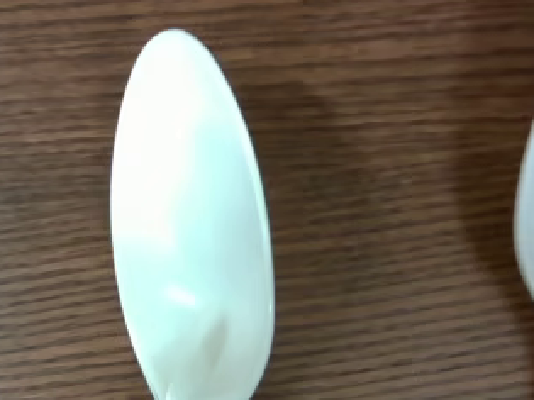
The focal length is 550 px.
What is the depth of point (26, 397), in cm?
10.1
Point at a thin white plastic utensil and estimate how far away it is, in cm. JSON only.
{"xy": [189, 205], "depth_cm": 9.3}
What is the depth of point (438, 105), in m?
0.103
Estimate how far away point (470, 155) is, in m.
0.103
